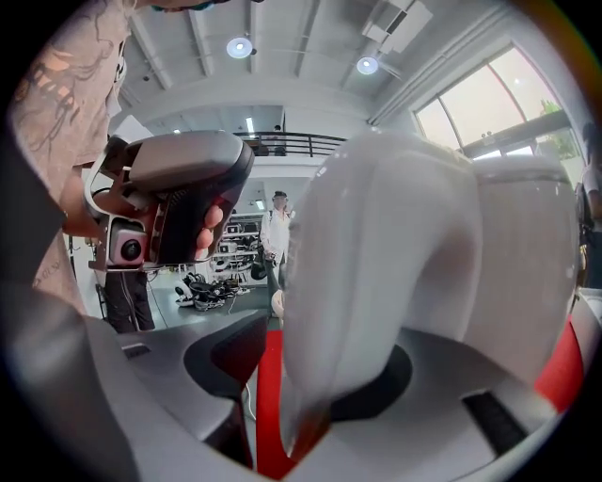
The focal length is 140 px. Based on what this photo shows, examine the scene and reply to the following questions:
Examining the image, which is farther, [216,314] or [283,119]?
[283,119]

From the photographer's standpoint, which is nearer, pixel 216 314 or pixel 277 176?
pixel 216 314

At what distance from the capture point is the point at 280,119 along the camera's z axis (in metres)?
3.043

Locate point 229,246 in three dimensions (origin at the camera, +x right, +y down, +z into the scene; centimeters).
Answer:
(-135.9, 10.1, 247.4)

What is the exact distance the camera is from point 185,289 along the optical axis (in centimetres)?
151.7

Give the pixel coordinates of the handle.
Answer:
(376, 282)

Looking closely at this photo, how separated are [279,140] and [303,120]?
77.6cm

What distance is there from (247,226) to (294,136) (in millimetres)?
2093

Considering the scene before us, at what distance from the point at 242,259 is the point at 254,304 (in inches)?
42.88

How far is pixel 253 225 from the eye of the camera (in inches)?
101.54

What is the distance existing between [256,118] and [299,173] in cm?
237.1

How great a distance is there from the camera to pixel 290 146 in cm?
259.2

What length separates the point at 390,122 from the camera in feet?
7.958

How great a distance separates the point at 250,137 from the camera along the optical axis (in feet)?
8.398

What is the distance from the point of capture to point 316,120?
8.603 ft

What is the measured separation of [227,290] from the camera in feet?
6.323

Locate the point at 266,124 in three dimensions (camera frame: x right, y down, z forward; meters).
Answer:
(-0.977, -3.198, 3.223)
